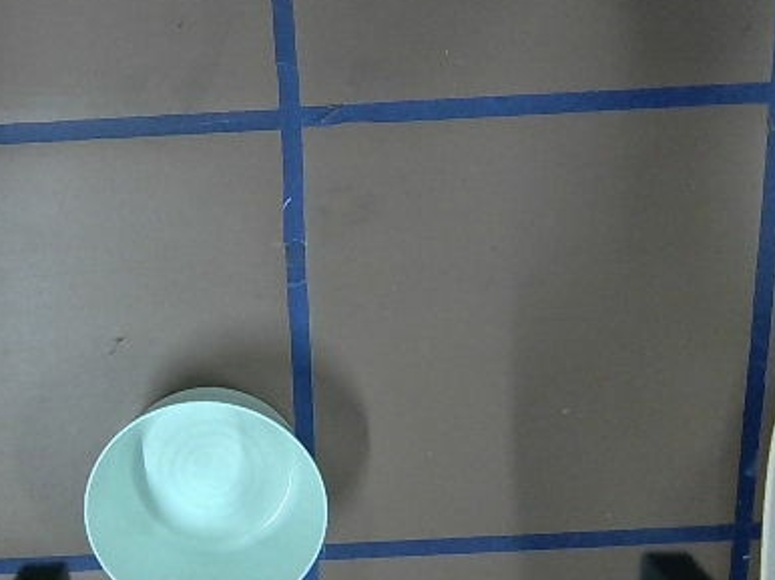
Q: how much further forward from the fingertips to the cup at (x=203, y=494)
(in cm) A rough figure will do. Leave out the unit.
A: 33
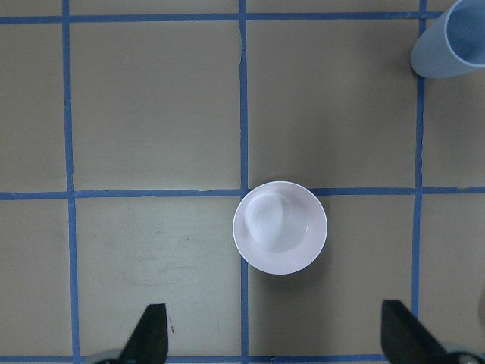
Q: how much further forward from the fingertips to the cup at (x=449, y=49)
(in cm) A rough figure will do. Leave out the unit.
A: 24
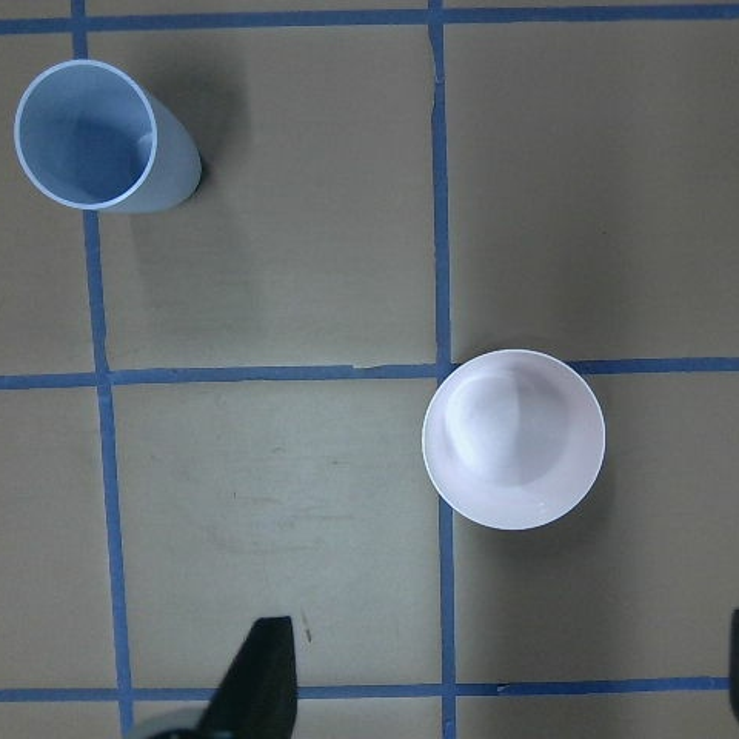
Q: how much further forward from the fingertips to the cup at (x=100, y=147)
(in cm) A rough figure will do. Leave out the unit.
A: 32
